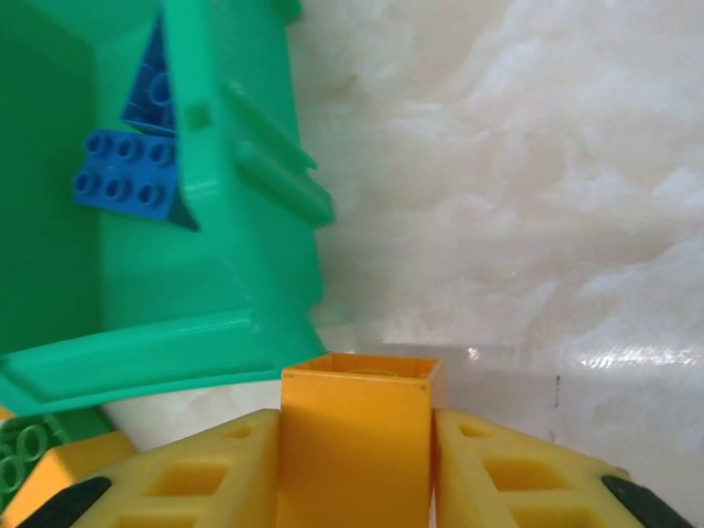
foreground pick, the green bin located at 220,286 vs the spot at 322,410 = The spot at 322,410
